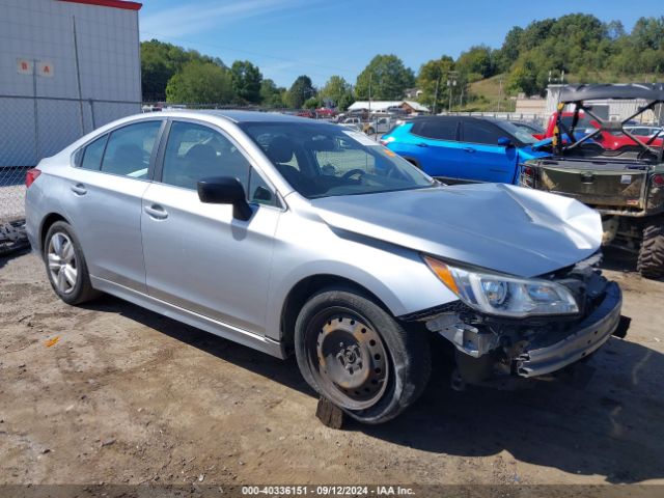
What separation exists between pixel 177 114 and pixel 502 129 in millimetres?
7088

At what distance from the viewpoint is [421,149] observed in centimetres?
1030

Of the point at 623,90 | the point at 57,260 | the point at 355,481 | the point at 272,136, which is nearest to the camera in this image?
the point at 355,481

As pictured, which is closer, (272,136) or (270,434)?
(270,434)

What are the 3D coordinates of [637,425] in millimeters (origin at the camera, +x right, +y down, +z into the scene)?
(1757, 1017, 3314)

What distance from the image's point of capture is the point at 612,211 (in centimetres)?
628

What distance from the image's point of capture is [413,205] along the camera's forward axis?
3.36 m

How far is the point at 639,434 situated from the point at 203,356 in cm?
280

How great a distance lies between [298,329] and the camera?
10.5 feet

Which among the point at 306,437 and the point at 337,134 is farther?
the point at 337,134

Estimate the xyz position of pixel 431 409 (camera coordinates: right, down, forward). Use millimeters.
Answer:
(593, 959, 3447)

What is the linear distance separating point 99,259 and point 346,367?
91.9 inches

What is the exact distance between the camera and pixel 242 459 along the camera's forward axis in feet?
9.59

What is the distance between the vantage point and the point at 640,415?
343 cm

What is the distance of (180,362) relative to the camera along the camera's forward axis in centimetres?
402

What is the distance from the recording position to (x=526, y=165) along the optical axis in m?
7.10

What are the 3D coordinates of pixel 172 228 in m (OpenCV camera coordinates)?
(-1.04, -0.13, 3.75)

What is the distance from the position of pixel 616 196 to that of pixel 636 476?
4.11 meters

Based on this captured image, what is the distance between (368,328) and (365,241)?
0.45 meters

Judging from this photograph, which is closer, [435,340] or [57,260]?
[435,340]

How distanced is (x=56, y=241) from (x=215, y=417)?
2.45 metres

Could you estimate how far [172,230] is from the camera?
375 centimetres

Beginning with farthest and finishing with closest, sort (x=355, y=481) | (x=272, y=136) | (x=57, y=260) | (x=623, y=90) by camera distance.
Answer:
(x=623, y=90), (x=57, y=260), (x=272, y=136), (x=355, y=481)
